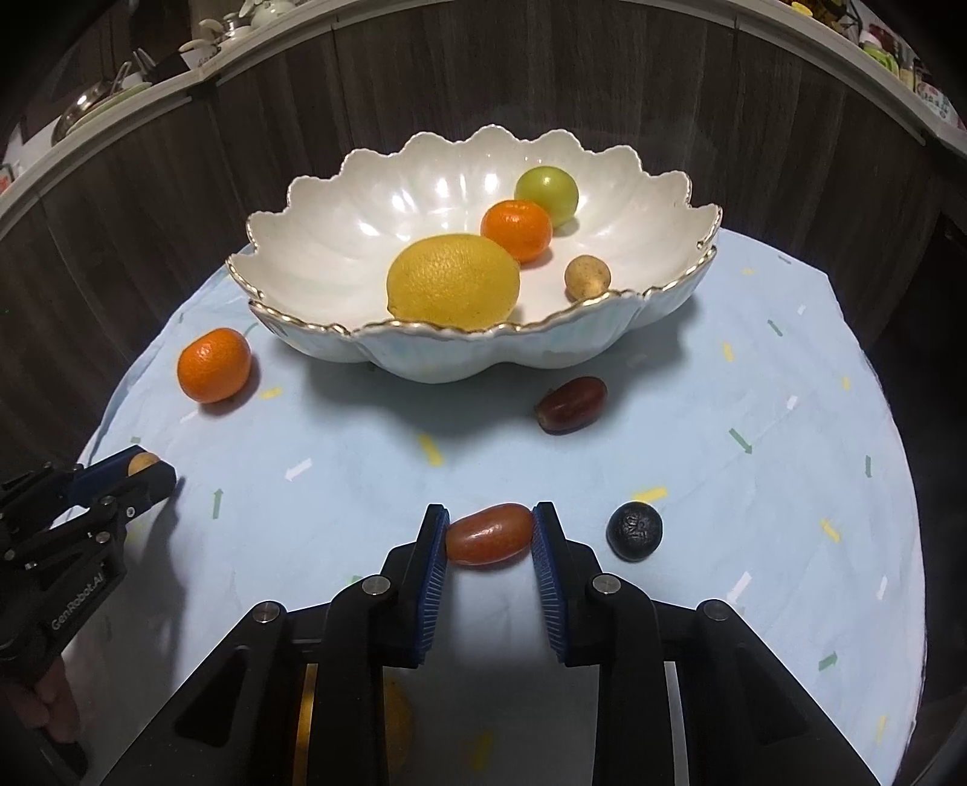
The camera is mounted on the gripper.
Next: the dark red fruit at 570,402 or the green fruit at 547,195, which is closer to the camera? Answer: The dark red fruit
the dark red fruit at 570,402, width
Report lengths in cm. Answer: 2 cm
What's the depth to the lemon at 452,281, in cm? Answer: 14 cm
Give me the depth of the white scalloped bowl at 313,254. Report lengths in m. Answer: 0.22 m
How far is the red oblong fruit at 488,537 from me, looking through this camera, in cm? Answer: 11 cm
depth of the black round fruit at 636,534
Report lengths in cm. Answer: 12 cm
